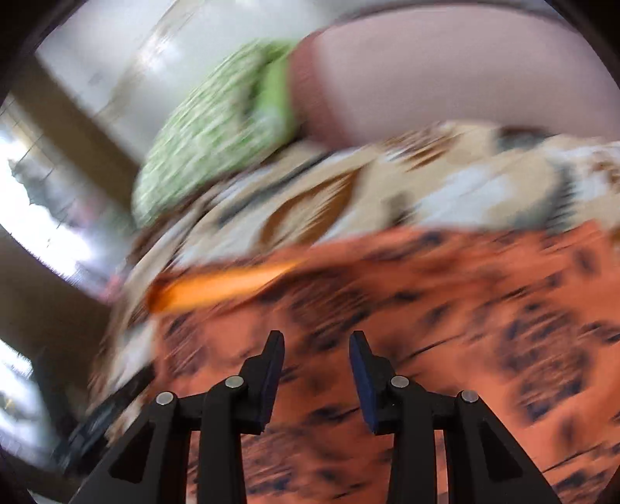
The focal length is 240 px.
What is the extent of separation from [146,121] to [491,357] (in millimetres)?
1249

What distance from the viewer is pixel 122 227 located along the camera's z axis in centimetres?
77.8

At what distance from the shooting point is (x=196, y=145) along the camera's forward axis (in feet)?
1.158

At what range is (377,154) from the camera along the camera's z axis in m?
0.284

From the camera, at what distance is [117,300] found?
45.0 cm

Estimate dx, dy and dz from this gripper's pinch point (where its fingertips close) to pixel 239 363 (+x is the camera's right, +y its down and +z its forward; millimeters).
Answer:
(-60, 35, 43)

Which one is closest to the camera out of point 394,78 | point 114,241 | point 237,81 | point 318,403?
point 318,403

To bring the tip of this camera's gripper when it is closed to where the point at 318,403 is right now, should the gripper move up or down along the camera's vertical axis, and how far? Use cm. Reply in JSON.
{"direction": "down", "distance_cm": 4.5}

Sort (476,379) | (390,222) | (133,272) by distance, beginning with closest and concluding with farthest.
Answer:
1. (476,379)
2. (390,222)
3. (133,272)

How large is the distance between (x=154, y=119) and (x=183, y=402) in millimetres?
1137

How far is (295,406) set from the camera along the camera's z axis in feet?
0.450

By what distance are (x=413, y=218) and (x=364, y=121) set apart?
0.758 feet

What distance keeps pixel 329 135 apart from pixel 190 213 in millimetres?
300

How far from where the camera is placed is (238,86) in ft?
1.065

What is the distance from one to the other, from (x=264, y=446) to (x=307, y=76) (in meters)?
0.491

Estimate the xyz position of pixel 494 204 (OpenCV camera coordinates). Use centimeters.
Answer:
(16.8, -6.3, 16.9)

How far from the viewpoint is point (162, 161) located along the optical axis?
405 mm

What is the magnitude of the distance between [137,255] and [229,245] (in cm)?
33.7

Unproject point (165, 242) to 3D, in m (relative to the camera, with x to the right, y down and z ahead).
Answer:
(-0.314, -0.063, 0.431)

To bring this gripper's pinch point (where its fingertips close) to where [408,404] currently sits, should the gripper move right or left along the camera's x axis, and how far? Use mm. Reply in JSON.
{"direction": "right", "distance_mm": 28}

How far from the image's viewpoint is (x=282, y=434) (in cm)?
13.0

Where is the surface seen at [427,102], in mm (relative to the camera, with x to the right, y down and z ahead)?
(172, -257, 264)

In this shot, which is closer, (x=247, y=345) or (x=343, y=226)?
(x=247, y=345)

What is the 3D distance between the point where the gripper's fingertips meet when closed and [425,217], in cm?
15.2

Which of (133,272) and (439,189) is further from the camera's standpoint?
(133,272)

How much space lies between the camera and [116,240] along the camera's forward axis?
758mm
